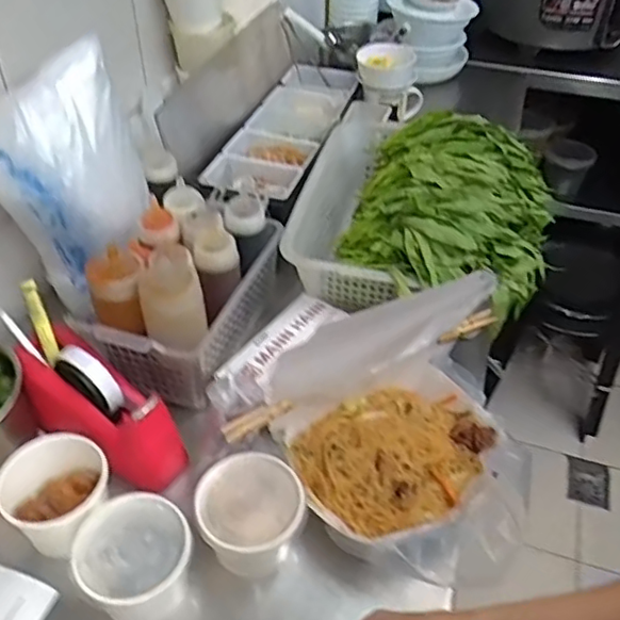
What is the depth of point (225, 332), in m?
0.69
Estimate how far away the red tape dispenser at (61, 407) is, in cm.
68.8
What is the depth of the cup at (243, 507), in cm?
60.5
